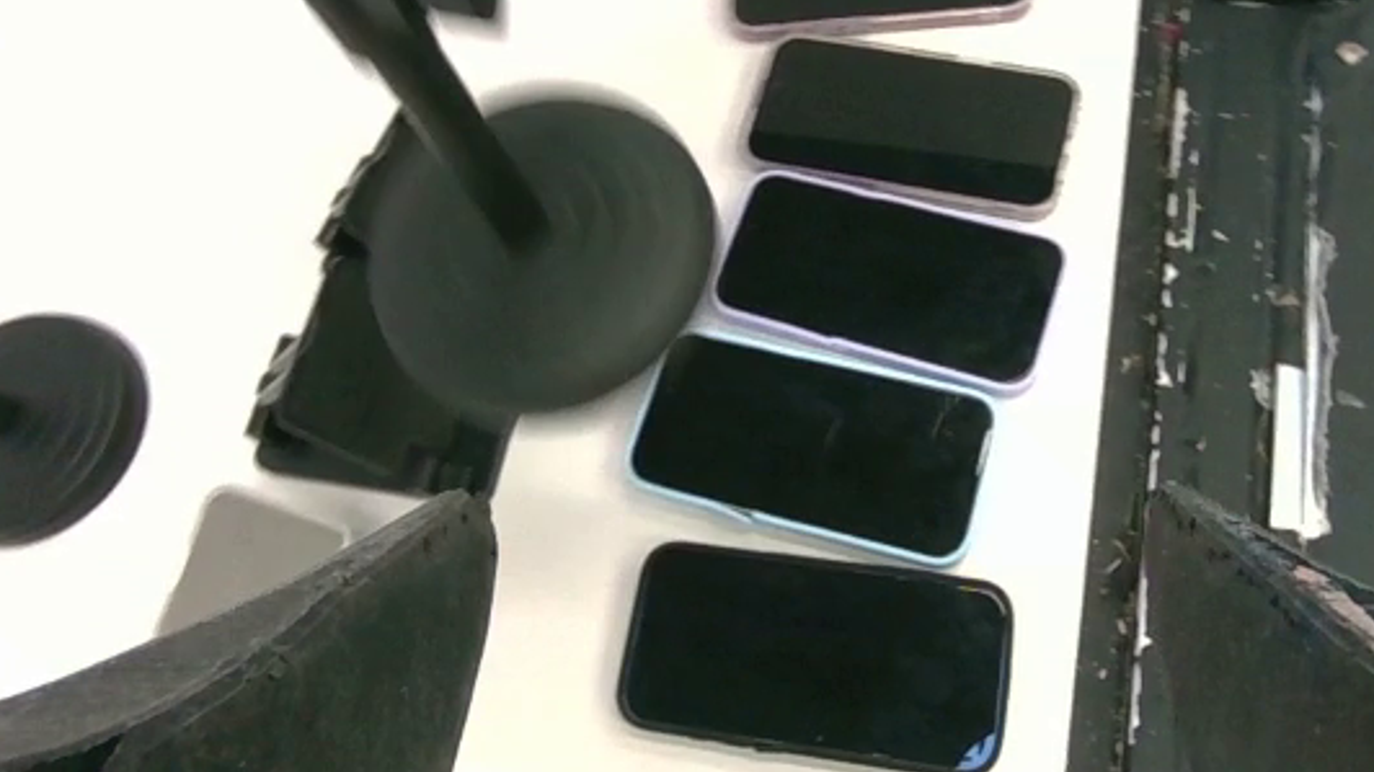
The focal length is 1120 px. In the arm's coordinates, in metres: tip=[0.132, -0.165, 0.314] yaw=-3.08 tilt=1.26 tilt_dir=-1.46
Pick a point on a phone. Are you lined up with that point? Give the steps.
Phone: at (830, 659)
Where the gripper would land if lowered straight down: (933, 706)
Offset right in the image: about -0.040 m
Offset up in the image: about 0.018 m
Image right, in the arm's axes = (cos(yaw), sin(yaw)) = (cos(-3.08), sin(-3.08)) = (-0.998, -0.062)
Image up, in the arm's axes = (-sin(yaw), cos(yaw)) = (0.062, -0.998)
Move = offset right * image right + offset up * image up = -0.040 * (-0.998, -0.062) + 0.018 * (0.062, -0.998) = (0.041, -0.015) m
Target = tip + move = (0.132, -0.165) + (0.041, -0.015) = (0.173, -0.180) m
Length of the move = sqrt(0.041^2 + (-0.015)^2) = 0.044 m
Lined up (within 0.02 m)? 0.044 >= 0.02, so no
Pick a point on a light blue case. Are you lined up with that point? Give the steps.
Light blue case: at (745, 342)
Where the gripper would land if lowered straight down: (933, 706)
Offset right in the image: about -0.076 m
Offset up in the image: about 0.154 m
Image right, in the arm's axes = (cos(yaw), sin(yaw)) = (cos(-3.08), sin(-3.08)) = (-0.998, -0.062)
Image up, in the arm's axes = (-sin(yaw), cos(yaw)) = (0.062, -0.998)
Move = offset right * image right + offset up * image up = -0.076 * (-0.998, -0.062) + 0.154 * (0.062, -0.998) = (0.085, -0.149) m
Target = tip + move = (0.132, -0.165) + (0.085, -0.149) = (0.217, -0.314) m
Length of the move = sqrt(0.085^2 + (-0.149)^2) = 0.172 m
Lined up (within 0.02 m)? 0.172 >= 0.02, so no
